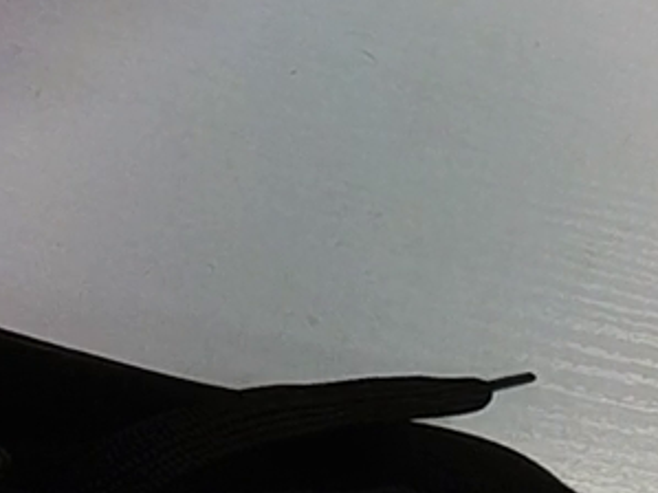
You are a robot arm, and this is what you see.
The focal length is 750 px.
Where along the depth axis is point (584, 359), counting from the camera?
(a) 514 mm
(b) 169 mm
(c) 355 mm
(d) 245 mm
b
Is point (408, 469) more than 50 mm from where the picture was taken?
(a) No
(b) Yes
b
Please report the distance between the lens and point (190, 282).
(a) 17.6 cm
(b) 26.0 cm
a
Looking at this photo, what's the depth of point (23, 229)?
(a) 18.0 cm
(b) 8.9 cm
a
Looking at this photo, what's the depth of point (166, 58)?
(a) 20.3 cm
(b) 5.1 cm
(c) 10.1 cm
a
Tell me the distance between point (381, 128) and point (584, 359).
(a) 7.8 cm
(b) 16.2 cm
a
